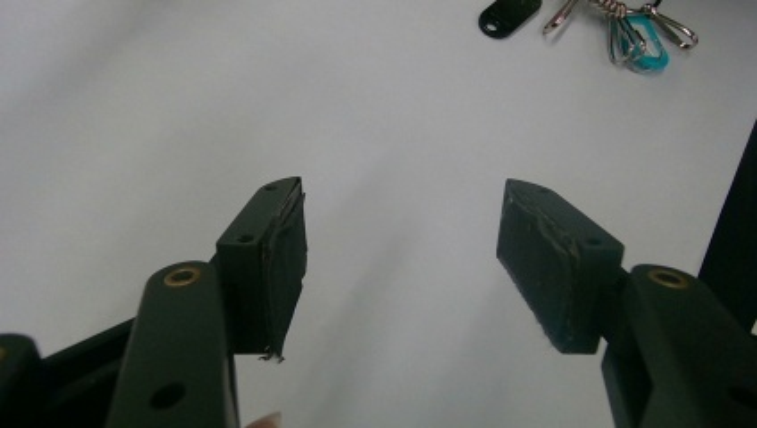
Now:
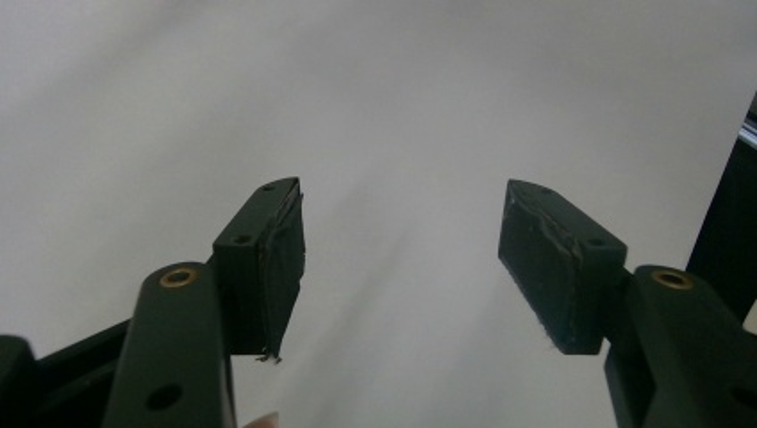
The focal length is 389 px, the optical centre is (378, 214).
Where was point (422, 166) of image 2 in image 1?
[411, 177]
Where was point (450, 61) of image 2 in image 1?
[439, 58]
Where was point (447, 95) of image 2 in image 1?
[436, 96]
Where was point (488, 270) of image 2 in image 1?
[485, 287]
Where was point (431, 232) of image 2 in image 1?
[422, 249]
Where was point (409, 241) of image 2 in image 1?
[400, 260]
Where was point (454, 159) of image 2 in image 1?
[446, 167]
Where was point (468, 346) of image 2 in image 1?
[465, 372]
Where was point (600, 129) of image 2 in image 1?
[604, 124]
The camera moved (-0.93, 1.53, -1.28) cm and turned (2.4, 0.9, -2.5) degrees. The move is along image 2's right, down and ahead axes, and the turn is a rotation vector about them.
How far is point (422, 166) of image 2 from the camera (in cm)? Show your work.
In image 1: (411, 177)
Lens distortion: small
Without the rotation = (411, 177) rotated by (-2.4, -0.9, 2.5) degrees = (406, 195)
Shift in y = 195 - 166 = 29 px
Pixels from centre = 195 - 214 = -19 px
Depth = (focal length · move down - pixels from centre · move ahead) / shift = (389 · 1.53 - (-19) · (-1.28)) / 29 = (595.17 - 24.32) / 29 = 570.85 / 29 = 19.7 cm
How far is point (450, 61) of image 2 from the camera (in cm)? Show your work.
In image 1: (439, 58)
Lens distortion: small
Without the rotation = (439, 58) rotated by (-2.4, -0.9, 2.5) degrees = (438, 80)
Shift in y = 80 - 61 = 19 px
Pixels from centre = 80 - 214 = -134 px
Depth = (focal length · move down - pixels from centre · move ahead) / shift = (389 · 1.53 - (-134) · (-1.28)) / 19 = (595.17 - 171.52) / 19 = 423.65 / 19 = 22.3 cm
